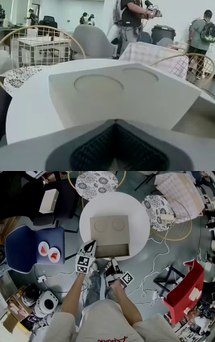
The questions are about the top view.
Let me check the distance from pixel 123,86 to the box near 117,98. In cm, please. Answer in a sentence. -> As the crow flies, pixel 123,86 to the box near 117,98 is 3.8 centimeters.
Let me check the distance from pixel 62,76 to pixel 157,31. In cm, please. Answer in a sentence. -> As the crow flies, pixel 62,76 to pixel 157,31 is 288.3 centimeters.
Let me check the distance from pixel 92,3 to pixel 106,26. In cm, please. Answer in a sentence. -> As the crow flies, pixel 92,3 to pixel 106,26 is 264.0 centimeters.
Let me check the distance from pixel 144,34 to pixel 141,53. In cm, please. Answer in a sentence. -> As the crow flies, pixel 144,34 to pixel 141,53 is 143.9 centimeters.
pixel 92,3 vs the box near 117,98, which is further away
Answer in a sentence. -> Of pixel 92,3 and the box near 117,98, the more remote from the camera is pixel 92,3.
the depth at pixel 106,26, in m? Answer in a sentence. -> In camera coordinates, pixel 106,26 has a depth of 2.708 meters.
